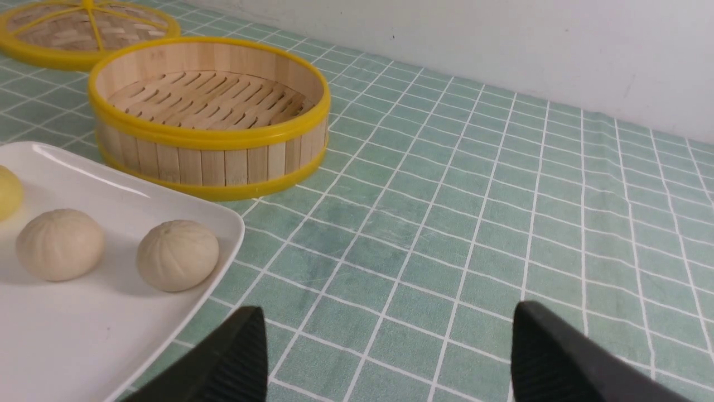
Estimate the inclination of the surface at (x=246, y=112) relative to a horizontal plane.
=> 0°.
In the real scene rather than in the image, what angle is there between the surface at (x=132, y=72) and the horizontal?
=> 84°.
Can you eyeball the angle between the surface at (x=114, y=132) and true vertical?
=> 6°.
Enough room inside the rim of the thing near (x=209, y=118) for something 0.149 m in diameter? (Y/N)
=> Y.
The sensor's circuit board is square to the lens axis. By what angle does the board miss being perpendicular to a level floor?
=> 35°.
